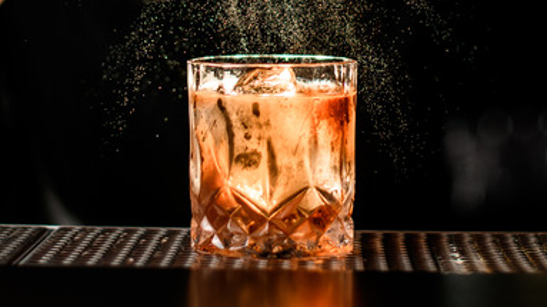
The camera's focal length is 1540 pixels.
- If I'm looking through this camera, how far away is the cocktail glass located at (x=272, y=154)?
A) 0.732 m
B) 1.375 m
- A)
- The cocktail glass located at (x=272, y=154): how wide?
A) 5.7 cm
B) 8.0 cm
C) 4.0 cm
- B)
